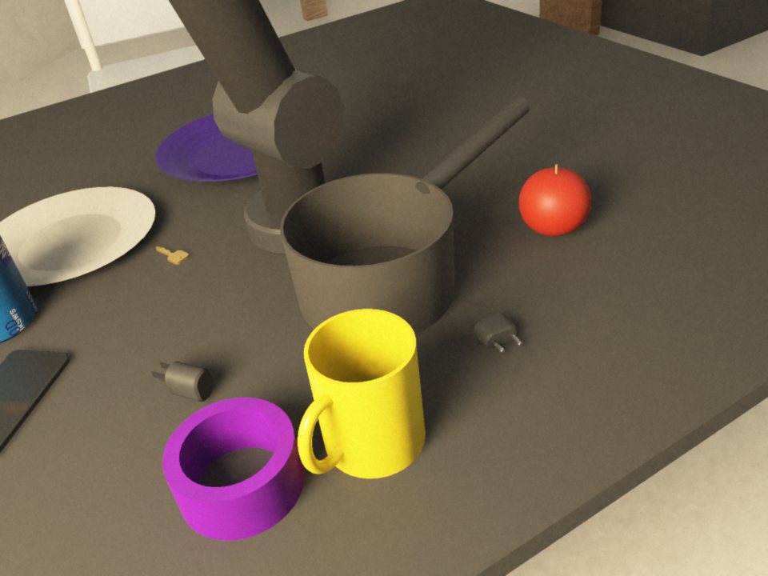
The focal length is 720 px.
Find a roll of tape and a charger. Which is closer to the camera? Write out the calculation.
Roll of tape: pixel (246, 498), depth ~ 51.7 cm
Charger: pixel (186, 380), depth ~ 64.4 cm
Compare the depths: 51.7 < 64.4
Closer to the camera: roll of tape
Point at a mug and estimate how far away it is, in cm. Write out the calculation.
Location: (366, 411)
Endpoints: (358, 477), (370, 309)
Apparent size = sqrt((370 - 358)**2 + (477 - 309)**2) = 168 px
Actual size ~ 13.3 cm
Depth = focal length * actual size / apparent size = 720 * 13.3 / 168 = 57.0 cm
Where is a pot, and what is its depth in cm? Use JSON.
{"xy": [382, 234], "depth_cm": 81.4}
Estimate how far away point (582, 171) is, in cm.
91.5
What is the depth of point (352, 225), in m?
0.80
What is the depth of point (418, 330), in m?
0.70
